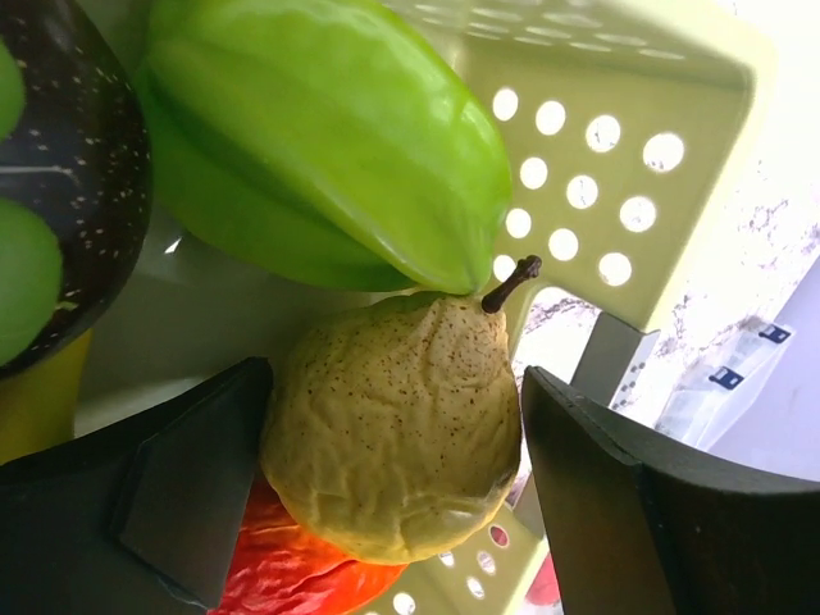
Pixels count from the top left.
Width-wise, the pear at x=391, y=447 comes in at 5.7 cm.
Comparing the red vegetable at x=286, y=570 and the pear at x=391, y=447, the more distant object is the red vegetable.
